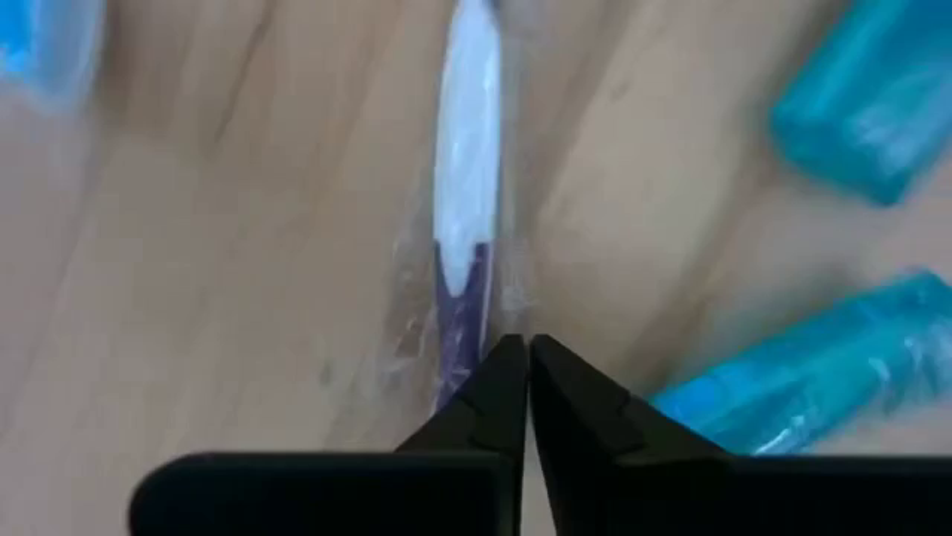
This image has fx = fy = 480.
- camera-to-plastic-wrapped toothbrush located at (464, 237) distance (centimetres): 10.7
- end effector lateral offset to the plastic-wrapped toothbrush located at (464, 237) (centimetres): 1.4 left
